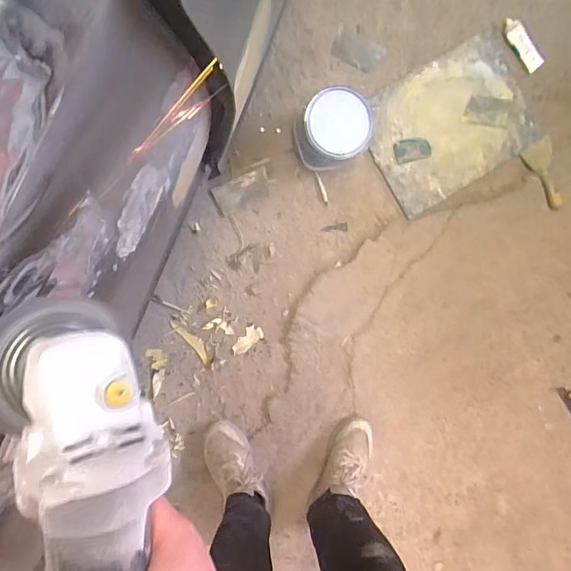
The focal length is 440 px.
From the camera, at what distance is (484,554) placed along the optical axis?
1.244m

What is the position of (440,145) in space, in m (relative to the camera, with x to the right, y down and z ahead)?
(0.407, -0.366, 1.148)

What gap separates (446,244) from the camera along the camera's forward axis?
115.9cm

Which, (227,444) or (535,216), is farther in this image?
(535,216)

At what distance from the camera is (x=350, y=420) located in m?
1.157

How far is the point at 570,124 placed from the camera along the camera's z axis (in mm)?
1182

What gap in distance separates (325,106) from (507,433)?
0.984 m

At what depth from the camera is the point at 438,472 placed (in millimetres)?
1197

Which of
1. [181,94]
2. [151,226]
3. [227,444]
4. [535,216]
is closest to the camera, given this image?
[181,94]

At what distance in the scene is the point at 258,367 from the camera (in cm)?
114.0

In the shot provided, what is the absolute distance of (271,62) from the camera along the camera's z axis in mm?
1082

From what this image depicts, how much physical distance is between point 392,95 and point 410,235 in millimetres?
361

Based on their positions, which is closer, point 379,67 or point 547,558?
point 379,67

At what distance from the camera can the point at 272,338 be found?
44.74 inches

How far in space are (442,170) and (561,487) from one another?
949 millimetres

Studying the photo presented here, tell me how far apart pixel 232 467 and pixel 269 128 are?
843 mm

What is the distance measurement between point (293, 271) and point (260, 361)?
0.249 meters

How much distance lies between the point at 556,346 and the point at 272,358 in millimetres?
777

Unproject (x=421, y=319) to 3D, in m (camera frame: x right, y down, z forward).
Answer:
(0.360, 0.090, 1.160)

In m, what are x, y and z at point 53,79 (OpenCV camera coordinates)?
(-0.114, -0.101, 0.214)

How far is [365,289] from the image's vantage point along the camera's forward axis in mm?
1158

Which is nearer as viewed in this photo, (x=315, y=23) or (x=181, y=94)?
(x=181, y=94)

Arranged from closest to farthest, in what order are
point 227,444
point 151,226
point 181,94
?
point 181,94 < point 151,226 < point 227,444
